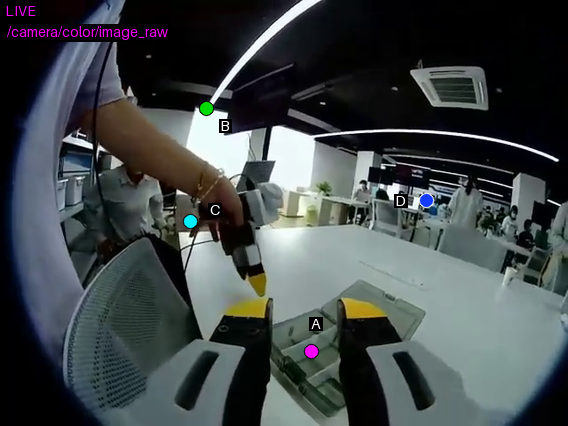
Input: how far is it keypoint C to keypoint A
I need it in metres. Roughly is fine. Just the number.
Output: 2.7
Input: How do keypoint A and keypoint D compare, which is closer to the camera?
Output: keypoint A
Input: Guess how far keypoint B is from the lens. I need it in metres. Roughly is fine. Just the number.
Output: 3.4
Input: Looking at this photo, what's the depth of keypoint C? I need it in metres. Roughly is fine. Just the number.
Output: 2.4
